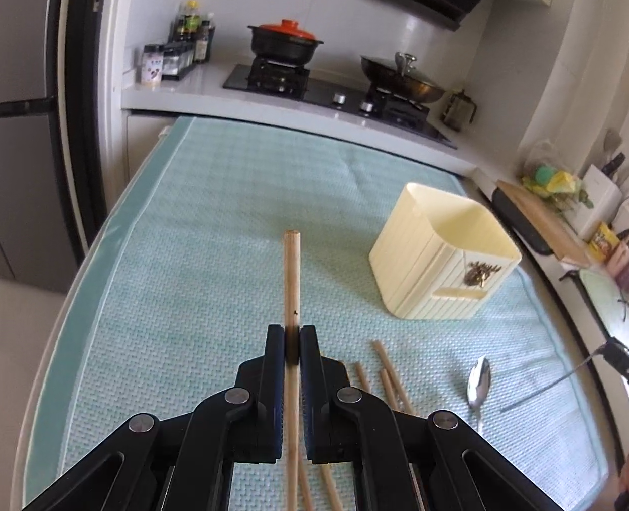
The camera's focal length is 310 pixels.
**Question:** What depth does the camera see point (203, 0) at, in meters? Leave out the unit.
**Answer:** 0.813

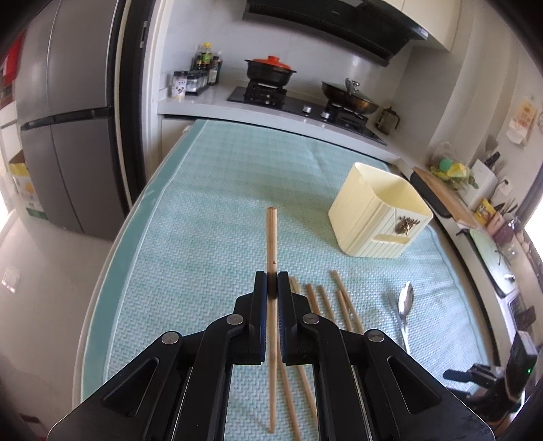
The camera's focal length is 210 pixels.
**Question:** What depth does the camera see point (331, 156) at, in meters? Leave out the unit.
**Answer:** 0.659

